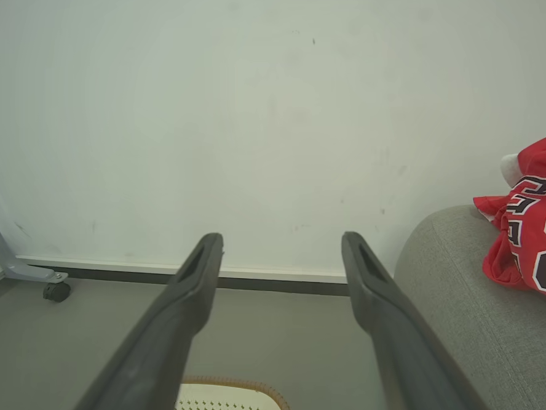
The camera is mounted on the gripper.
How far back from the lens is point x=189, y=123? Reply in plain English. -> The camera sees point x=189, y=123 at a depth of 658 mm.
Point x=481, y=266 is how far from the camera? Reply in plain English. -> The distance between the camera and point x=481, y=266 comes out to 330 mm.
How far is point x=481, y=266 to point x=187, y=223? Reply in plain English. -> Measured in 3D, the distance from point x=481, y=266 to point x=187, y=223 is 637 mm.
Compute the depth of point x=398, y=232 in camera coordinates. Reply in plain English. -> Point x=398, y=232 appears at a camera distance of 653 mm.
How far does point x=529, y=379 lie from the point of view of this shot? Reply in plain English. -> Point x=529, y=379 lies at roughly 211 mm from the camera.
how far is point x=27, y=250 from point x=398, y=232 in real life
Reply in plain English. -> Straight-line distance, point x=398, y=232 to point x=27, y=250: 1078 mm.
